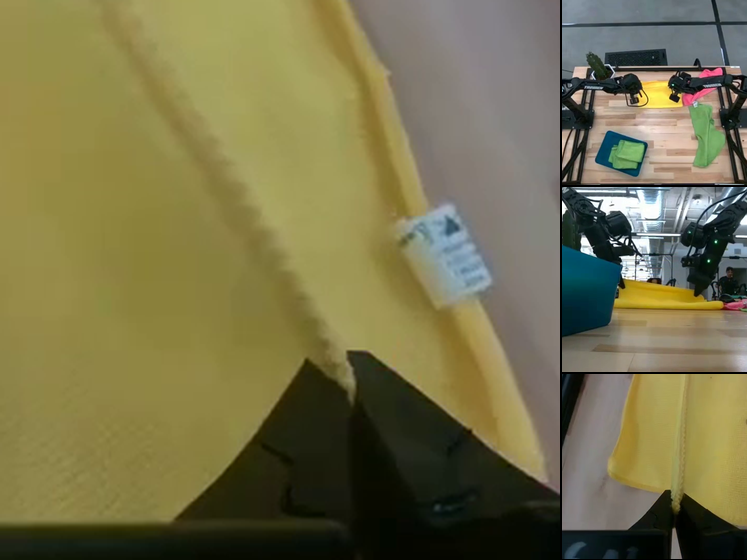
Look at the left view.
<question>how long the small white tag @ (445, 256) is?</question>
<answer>about 22 mm</answer>
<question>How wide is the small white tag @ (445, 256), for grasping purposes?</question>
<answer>about 15 mm</answer>
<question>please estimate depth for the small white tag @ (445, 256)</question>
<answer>about 152 mm</answer>
